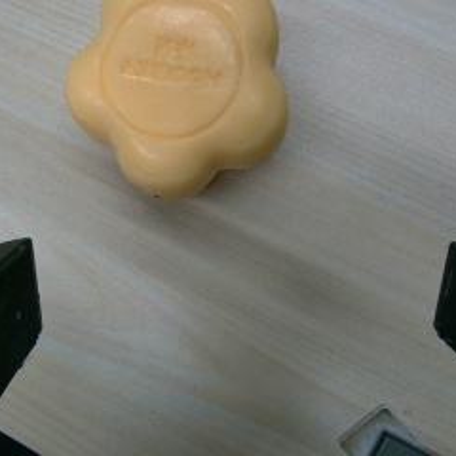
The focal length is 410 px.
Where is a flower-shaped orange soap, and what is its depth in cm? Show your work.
Pixel: (179, 90)
Opposite edges: (67, 99), (285, 99)
Size in pixels = 285 − 67 = 218 px
Real size ≈ 6.2 cm
Depth = focal length × real size ÷ size in pixels = 410 × 6.2 ÷ 218 = 11.7 cm
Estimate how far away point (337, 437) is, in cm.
14.6
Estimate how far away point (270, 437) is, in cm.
14.8
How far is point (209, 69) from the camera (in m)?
0.111
